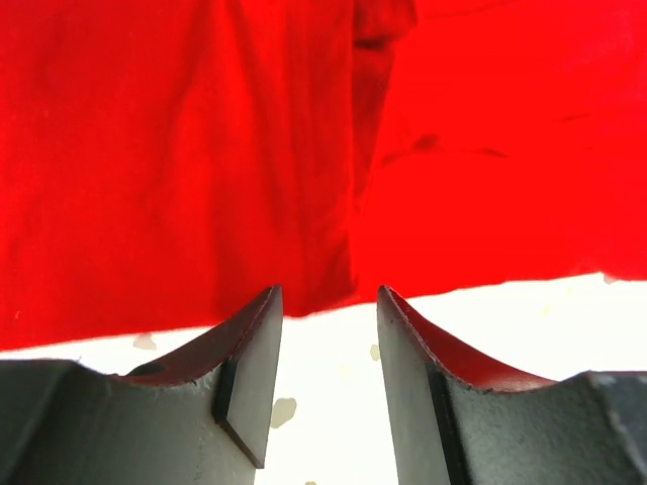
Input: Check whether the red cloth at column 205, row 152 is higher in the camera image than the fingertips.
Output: yes
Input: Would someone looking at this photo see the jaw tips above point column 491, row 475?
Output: yes
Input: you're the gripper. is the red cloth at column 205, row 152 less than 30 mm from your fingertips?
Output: no
